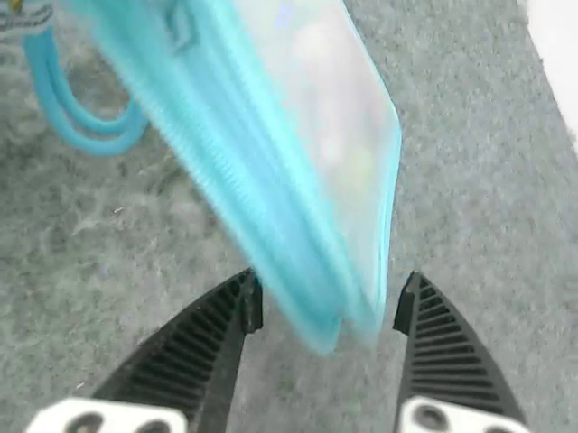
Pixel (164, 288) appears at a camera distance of 21.3 centimeters.
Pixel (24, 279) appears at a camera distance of 18.7 centimeters.
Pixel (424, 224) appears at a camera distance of 29.3 centimeters.
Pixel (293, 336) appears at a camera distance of 24.0 centimeters.
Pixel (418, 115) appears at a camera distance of 30.3 centimeters.
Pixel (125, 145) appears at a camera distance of 21.3 centimeters.
